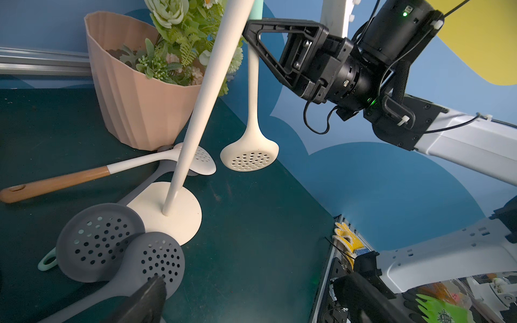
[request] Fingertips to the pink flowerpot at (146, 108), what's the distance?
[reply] I estimate 0.334 m.
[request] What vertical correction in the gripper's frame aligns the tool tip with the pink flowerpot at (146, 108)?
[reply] Move 0.042 m up.
